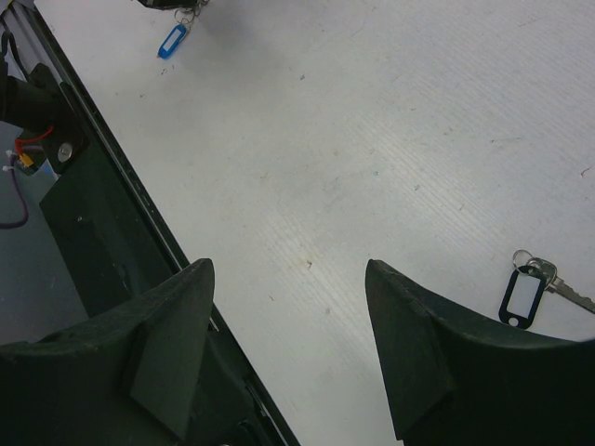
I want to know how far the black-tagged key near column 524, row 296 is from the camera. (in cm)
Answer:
26.5
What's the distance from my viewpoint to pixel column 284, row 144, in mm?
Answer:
371
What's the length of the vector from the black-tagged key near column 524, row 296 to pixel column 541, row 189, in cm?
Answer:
8.1
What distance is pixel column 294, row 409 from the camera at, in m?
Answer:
0.324
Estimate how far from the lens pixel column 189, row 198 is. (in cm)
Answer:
41.2
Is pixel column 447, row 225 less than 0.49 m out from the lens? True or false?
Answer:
true
